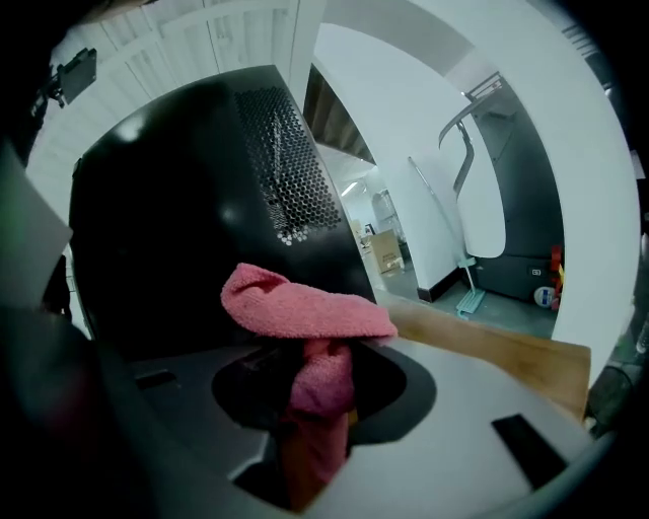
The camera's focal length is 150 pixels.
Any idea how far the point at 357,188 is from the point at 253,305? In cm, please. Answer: 442.4
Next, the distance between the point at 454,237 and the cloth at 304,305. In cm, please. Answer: 142.9
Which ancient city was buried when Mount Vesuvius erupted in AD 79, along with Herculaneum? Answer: Pompeii
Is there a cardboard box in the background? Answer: Yes, there is a cardboard box in the background.
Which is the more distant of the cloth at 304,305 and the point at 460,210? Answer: point at 460,210
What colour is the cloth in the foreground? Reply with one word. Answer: Pink
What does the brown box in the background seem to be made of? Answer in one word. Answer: Cardboard
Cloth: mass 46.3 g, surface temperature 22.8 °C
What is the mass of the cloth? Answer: 46.3 g
